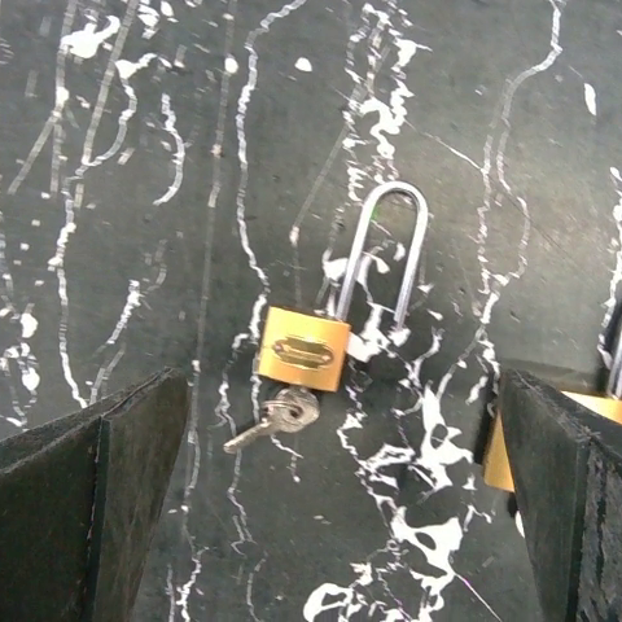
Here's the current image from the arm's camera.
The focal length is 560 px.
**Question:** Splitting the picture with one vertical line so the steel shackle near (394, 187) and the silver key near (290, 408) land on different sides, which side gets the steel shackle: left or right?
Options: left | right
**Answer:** right

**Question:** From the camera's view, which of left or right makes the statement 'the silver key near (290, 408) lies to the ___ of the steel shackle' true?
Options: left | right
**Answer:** left

